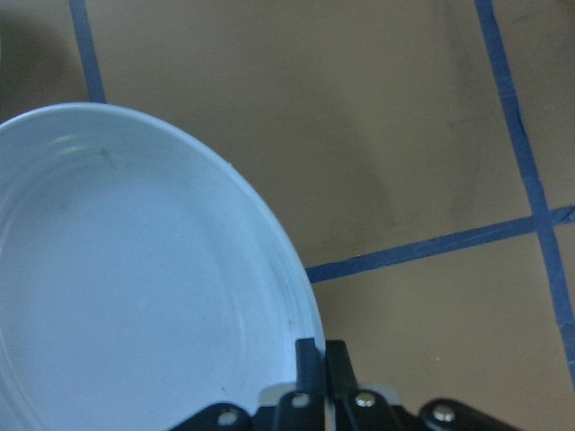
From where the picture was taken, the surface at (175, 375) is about 0.183 m away.
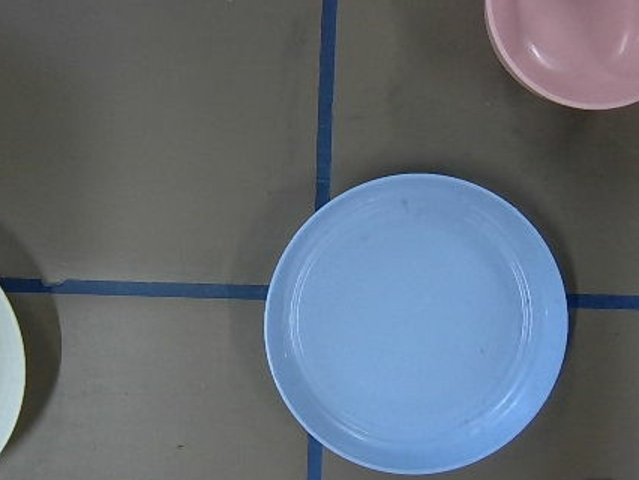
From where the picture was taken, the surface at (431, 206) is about 0.469 m away.
